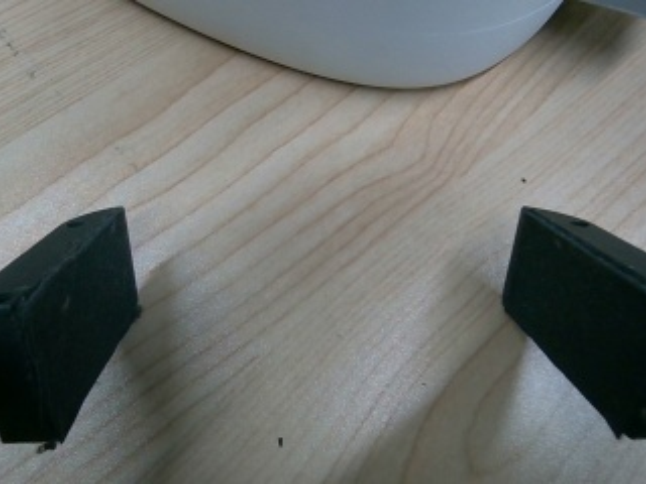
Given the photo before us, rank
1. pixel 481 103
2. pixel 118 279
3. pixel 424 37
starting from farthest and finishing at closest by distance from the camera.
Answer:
pixel 481 103, pixel 424 37, pixel 118 279

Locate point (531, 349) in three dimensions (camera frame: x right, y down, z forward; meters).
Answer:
(0.045, 0.024, 0.099)

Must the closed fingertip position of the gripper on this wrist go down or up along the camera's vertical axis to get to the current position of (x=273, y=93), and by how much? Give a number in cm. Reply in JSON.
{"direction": "up", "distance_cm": 4.4}

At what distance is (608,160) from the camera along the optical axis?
0.12 m

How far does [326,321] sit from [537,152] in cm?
7.4

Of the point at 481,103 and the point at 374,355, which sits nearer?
the point at 374,355

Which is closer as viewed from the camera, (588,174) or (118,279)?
(118,279)

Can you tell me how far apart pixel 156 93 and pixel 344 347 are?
0.280 feet

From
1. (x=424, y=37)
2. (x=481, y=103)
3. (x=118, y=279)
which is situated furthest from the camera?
(x=481, y=103)

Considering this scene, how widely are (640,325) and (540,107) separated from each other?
0.264 feet

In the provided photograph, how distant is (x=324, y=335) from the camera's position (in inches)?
3.78

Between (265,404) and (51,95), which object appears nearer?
(265,404)

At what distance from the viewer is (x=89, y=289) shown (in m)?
0.07

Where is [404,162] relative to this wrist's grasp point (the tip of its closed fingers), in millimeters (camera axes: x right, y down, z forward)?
(20, -23, 4)

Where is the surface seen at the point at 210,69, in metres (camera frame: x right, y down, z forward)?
(-0.032, -0.050, 0.124)

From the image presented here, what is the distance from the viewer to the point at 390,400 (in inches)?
3.61

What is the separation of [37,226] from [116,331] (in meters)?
0.04

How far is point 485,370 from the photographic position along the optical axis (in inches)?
3.78

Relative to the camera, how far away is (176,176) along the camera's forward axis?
109mm

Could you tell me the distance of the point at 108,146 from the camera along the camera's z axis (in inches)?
4.35

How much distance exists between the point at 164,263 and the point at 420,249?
0.06m

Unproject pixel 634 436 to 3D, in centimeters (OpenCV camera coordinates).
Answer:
(4.6, 2.9, 6.8)

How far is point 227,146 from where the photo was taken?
114 mm

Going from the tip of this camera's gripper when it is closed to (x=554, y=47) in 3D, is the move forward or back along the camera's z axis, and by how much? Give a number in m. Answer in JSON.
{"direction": "forward", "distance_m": 0.026}

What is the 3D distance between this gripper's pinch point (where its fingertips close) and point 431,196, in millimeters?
29

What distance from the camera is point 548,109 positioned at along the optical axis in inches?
5.01

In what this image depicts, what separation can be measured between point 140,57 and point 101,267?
77mm
